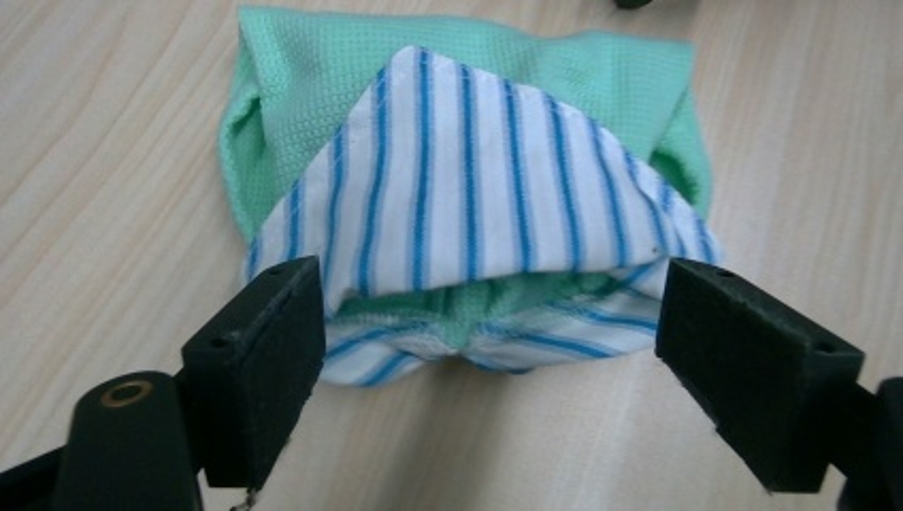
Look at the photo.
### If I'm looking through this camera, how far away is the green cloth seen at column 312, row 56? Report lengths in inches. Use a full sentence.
In camera coordinates, the green cloth seen at column 312, row 56 has a depth of 6.0 in.

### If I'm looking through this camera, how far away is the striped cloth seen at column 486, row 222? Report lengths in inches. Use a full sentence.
In camera coordinates, the striped cloth seen at column 486, row 222 has a depth of 4.9 in.

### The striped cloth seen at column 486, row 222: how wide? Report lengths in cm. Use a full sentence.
The striped cloth seen at column 486, row 222 has a width of 10.3 cm.

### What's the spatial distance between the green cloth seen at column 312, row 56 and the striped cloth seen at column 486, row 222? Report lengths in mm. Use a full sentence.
As the crow flies, the green cloth seen at column 312, row 56 to the striped cloth seen at column 486, row 222 is 85 mm.

